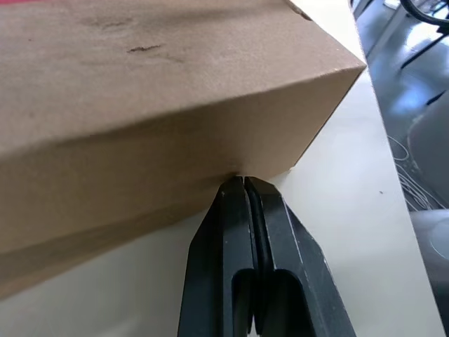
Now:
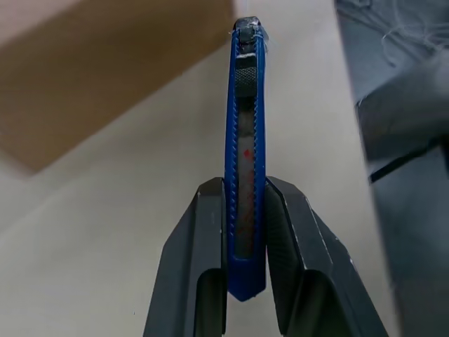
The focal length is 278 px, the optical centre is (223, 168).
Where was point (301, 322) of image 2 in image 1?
on the gripper
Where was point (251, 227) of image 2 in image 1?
moved
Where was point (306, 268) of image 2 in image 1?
on the gripper
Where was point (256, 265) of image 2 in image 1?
on the gripper
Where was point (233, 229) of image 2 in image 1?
moved
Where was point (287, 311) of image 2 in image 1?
on the gripper
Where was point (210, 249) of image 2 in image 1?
on the gripper
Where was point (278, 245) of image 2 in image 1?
on the gripper
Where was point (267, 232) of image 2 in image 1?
on the gripper
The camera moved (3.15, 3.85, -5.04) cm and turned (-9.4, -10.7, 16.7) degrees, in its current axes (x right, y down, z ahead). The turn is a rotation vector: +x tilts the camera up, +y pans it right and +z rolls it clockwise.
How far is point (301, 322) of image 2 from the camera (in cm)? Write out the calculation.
In image 1: it moves with the camera, so can't triangulate
Depth by eye ~ 6.5 cm
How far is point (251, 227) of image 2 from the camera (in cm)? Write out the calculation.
In image 1: it moved, so can't triangulate
Depth by eye ~ 8.5 cm
